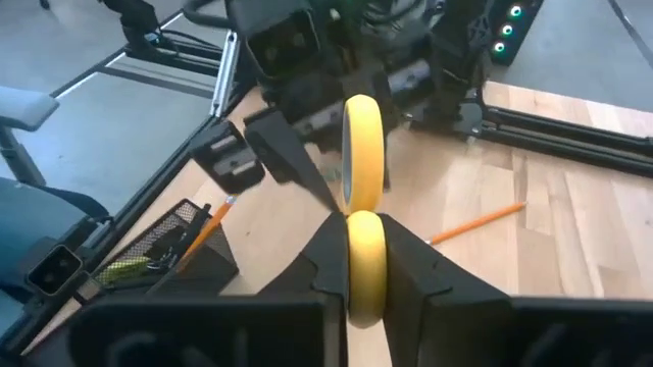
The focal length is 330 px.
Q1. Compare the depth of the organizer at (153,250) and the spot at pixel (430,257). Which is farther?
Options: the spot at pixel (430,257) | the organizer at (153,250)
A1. the organizer at (153,250)

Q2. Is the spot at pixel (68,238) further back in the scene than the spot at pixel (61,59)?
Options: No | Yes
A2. No

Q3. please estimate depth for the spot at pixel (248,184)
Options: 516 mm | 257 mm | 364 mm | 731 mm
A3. 257 mm

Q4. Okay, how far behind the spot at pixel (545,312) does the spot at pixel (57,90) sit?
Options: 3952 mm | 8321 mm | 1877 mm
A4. 1877 mm

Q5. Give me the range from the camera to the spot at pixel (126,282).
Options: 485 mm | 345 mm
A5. 345 mm

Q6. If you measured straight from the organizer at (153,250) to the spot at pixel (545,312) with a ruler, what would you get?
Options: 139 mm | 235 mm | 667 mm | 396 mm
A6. 396 mm

